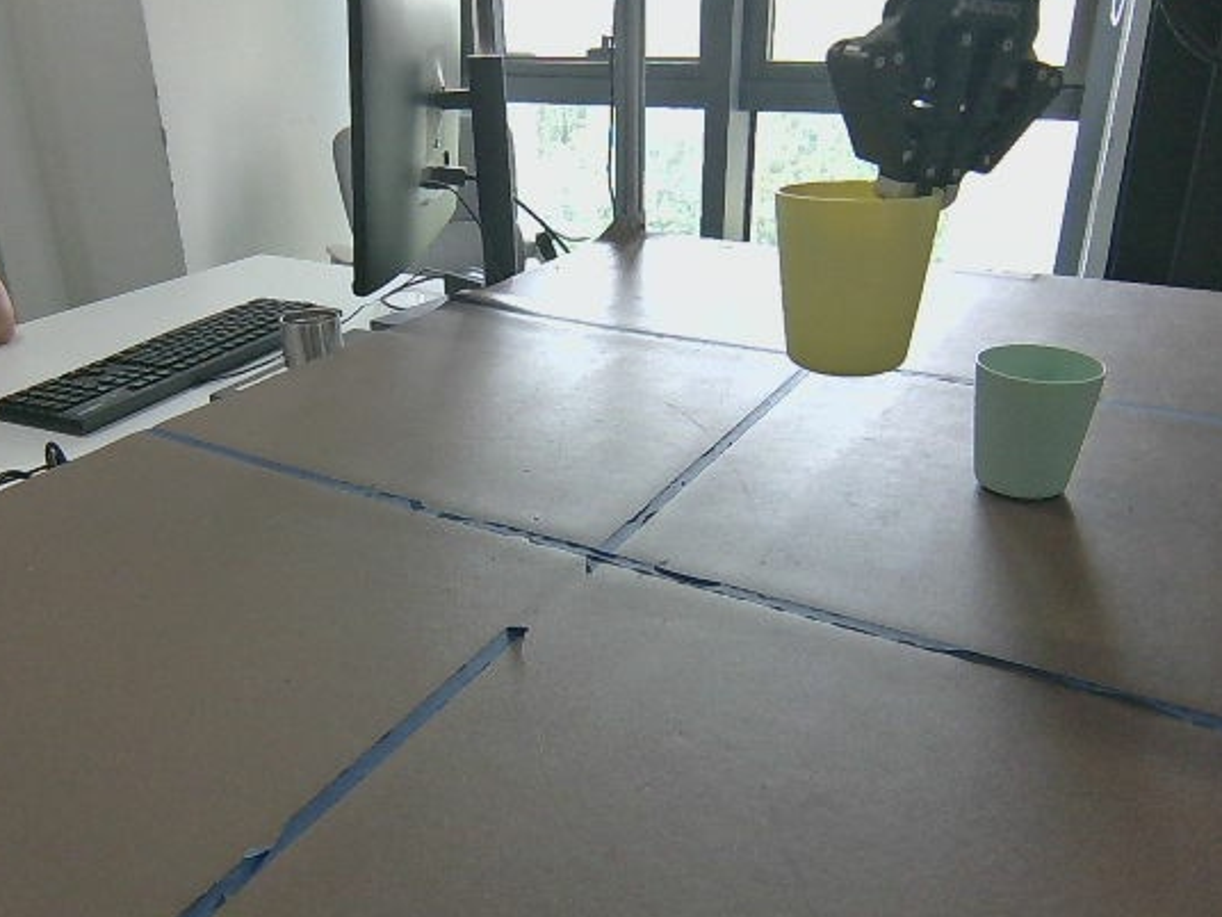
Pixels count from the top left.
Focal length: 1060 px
Because of the green cup at x=1038, y=393, which side of the frame is the risky lane, left or right?
Answer:
Right.
To slide the green cup at x=1038, y=393 toward the centre of the photo, which side of it should I push, left or right?
Answer:
Right.
